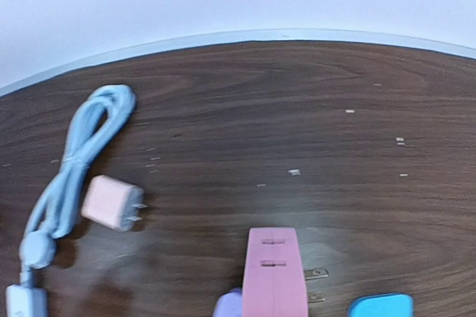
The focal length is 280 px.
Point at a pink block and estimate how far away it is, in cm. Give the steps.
Position in the image: (274, 314)
Edges: (242, 307), (307, 307)
Span in the image = 307 - 242 = 65 px
True span: about 1.6 cm
Distance from the camera = focal length * true span / span in the image = 280 * 1.6 / 65 = 6.9 cm
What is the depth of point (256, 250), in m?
0.09
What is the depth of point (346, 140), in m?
0.26
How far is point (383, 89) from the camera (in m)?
0.27
